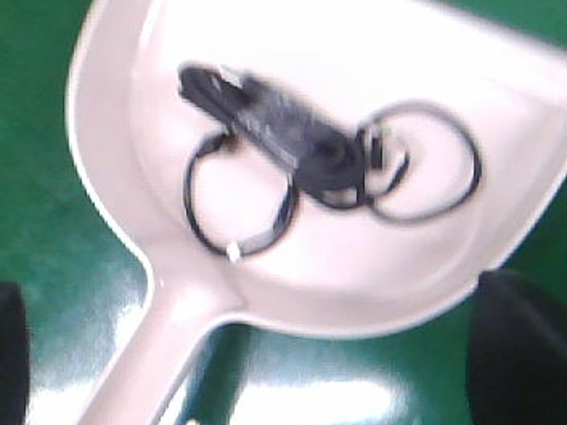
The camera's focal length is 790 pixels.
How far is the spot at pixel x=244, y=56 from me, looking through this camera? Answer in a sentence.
The depth at the spot at pixel x=244, y=56 is 15.7 inches.
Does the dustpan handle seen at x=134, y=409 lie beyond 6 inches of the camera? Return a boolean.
true
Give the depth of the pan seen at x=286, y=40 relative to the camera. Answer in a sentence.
The depth of the pan seen at x=286, y=40 is 15.5 inches.
